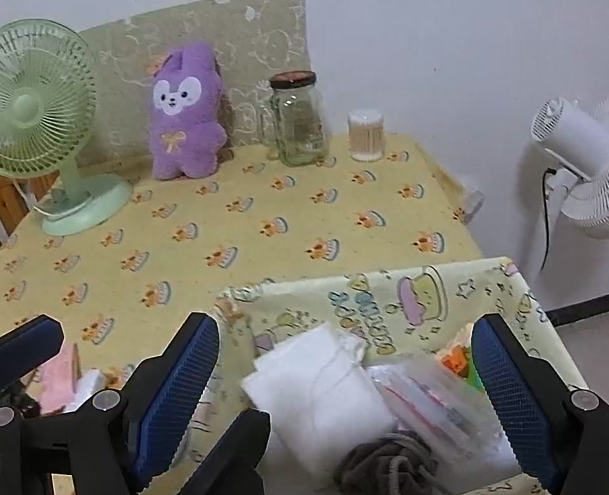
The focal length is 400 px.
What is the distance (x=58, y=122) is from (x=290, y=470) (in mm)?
486

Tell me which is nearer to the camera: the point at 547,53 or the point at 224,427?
the point at 224,427

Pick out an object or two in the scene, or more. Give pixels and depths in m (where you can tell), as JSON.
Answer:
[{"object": "folded white cloth", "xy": [315, 389], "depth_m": 0.231}, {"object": "fabric basket", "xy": [410, 286], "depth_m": 0.248}, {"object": "white floor fan", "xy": [603, 164], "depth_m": 0.540}, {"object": "clear plastic packet", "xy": [430, 396]}]

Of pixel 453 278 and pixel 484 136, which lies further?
pixel 484 136

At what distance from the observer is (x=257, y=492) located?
89 mm

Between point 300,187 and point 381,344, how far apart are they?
33.6 centimetres

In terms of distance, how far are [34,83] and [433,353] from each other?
535 mm

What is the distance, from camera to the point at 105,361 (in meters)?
0.338

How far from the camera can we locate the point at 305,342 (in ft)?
0.792

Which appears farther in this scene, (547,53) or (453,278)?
(547,53)

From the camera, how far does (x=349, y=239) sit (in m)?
0.450

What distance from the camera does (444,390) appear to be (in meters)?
0.224

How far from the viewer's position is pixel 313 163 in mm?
629

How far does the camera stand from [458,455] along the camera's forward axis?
0.595ft

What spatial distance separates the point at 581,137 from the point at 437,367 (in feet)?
1.763

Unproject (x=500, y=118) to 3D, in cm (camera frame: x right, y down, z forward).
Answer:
(39.4, -25.7, 69.9)

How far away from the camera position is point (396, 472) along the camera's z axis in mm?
170

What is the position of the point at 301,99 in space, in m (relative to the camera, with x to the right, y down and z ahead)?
(-0.007, -0.221, 0.567)
